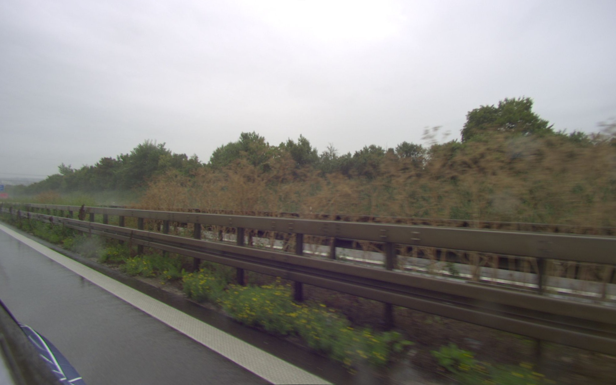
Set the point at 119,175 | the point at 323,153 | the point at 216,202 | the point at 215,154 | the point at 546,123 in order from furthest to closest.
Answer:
1. the point at 119,175
2. the point at 215,154
3. the point at 323,153
4. the point at 546,123
5. the point at 216,202

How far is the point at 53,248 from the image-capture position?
1042 centimetres

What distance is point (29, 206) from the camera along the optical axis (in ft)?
59.1

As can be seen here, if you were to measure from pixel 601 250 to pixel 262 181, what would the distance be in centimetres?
4454

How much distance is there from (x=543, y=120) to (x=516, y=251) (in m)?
32.6

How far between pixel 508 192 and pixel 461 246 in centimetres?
156

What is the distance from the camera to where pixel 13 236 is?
1258cm

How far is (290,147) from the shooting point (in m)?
45.0

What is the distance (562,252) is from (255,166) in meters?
47.3

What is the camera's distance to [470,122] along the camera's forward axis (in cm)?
3136

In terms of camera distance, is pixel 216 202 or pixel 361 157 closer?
pixel 216 202

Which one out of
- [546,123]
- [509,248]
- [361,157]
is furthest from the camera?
[361,157]

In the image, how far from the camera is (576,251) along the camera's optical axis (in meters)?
2.27

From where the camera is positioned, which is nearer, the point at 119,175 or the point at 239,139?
the point at 239,139

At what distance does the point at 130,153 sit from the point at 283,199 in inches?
2147

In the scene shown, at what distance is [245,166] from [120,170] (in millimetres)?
49184

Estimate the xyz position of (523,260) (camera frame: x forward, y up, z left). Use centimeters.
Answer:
(263, -55, -181)

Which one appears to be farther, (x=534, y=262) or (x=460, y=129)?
(x=460, y=129)

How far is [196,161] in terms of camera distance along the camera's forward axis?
65142mm

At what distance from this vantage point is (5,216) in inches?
866

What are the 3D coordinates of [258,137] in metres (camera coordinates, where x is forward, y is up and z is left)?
(52.48, 8.60, 7.35)

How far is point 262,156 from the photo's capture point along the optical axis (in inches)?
2038

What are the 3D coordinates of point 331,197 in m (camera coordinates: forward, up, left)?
(5.31, -0.10, -0.47)
